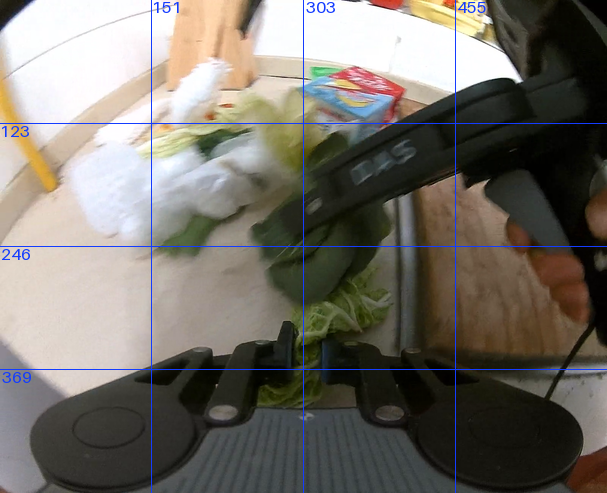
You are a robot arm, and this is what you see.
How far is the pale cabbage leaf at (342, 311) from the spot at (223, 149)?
Between the pale cabbage leaf at (342, 311) and the spot at (223, 149), the distance is 14.7cm.
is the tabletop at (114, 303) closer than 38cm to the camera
yes
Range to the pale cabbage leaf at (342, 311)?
The estimated depth of the pale cabbage leaf at (342, 311) from the camera is 15.2cm.
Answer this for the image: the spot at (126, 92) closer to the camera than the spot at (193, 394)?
no
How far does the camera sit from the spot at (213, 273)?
The spot at (213, 273) lies at roughly 19.1cm from the camera.
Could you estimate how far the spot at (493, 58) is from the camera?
Along the camera's viewing axis, the spot at (493, 58) is 31.4cm out.
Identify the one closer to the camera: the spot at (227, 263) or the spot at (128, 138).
Checking the spot at (227, 263) against the spot at (128, 138), the one with less depth is the spot at (227, 263).
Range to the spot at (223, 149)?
Along the camera's viewing axis, the spot at (223, 149) is 19.8cm out.
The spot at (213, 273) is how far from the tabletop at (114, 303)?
The tabletop at (114, 303) and the spot at (213, 273) sit about 8.0cm from each other.
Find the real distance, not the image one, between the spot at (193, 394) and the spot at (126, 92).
The estimated distance from the spot at (126, 92) to the spot at (193, 394) is 50.3cm.
